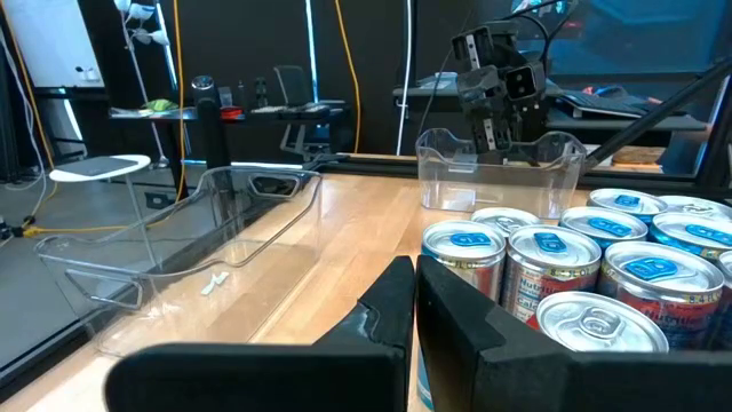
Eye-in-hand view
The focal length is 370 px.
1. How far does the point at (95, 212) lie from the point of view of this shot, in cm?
~288.1 cm
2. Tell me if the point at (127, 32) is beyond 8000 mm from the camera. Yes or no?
no
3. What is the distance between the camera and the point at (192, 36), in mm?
~2968 mm
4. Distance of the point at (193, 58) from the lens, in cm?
~302.0 cm
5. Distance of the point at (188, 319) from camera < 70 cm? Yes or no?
yes
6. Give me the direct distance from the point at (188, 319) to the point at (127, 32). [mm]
~3765 mm
